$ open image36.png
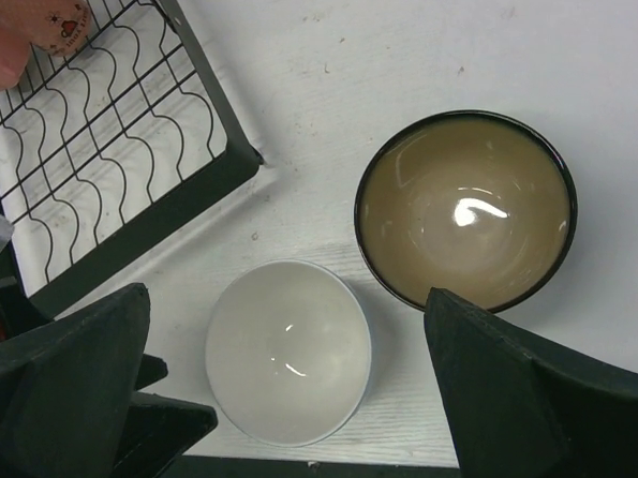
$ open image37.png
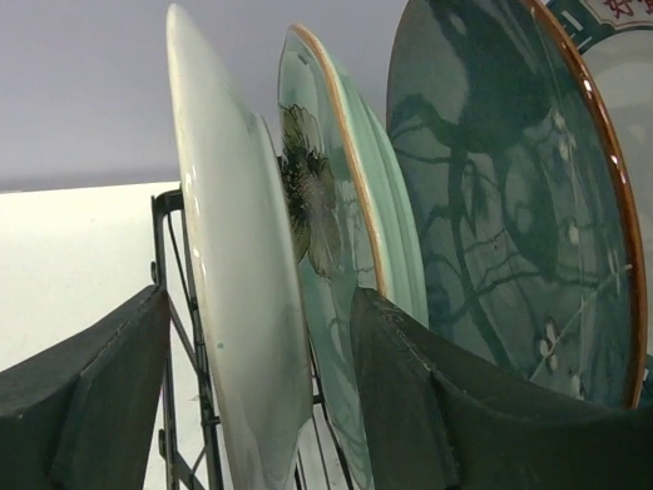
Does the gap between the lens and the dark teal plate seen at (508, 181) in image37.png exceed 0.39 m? No.
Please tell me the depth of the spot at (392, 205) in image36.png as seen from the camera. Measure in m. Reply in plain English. Around 0.31 m.
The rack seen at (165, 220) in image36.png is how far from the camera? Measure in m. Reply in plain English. 0.37 m.
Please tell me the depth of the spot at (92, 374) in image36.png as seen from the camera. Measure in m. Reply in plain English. It's roughly 0.10 m from the lens.
